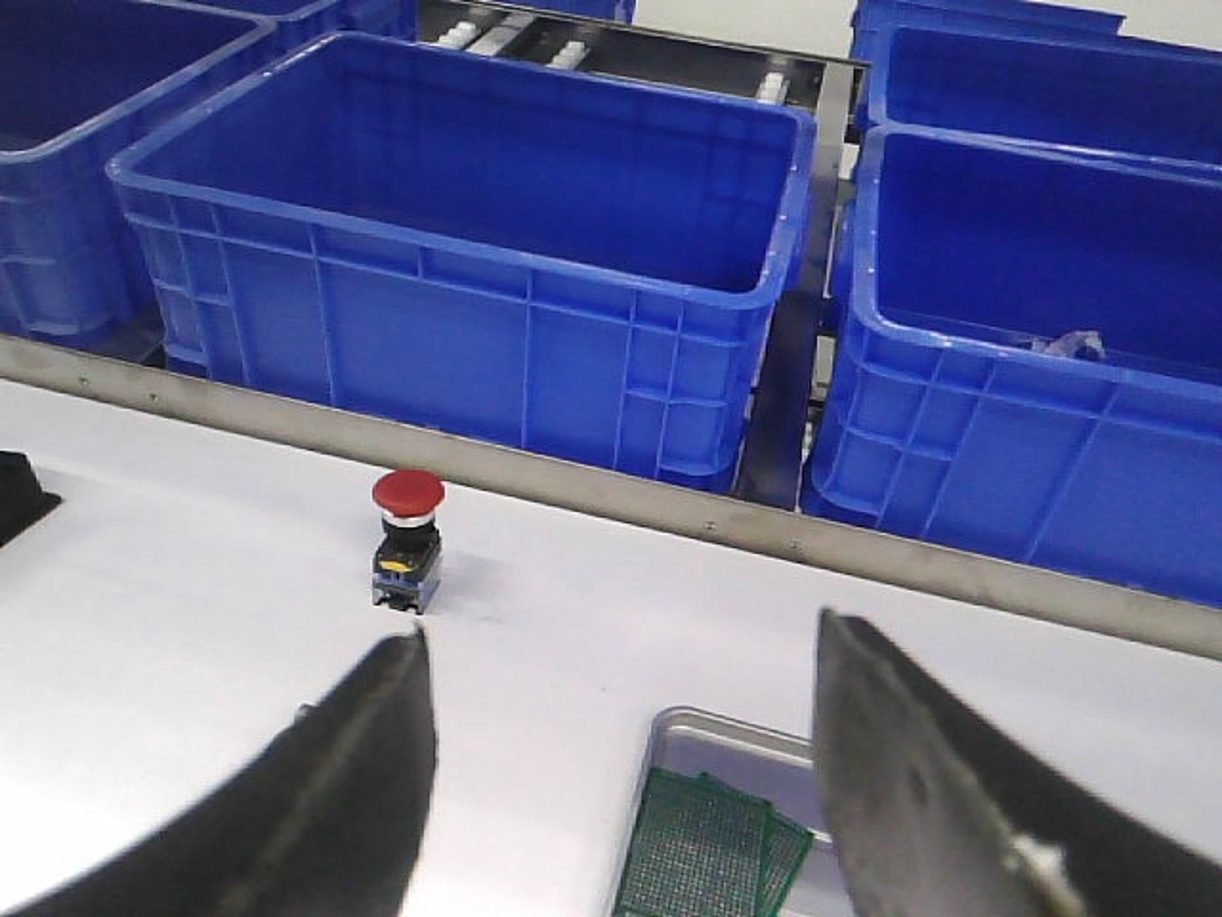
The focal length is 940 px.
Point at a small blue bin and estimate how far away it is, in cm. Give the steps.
Location: (527, 256)
Edges: (110, 171), (771, 303)
Size in the image = sqrt((771 - 110)^2 + (303 - 171)^2) = 674 px
Real size ≈ 41.1 cm
Distance from the camera = focal length * real size / size in the image = 940 * 41.1 / 674 = 57.3 cm
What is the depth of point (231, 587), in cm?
54.0
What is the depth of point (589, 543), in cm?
60.9
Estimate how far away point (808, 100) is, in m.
1.264
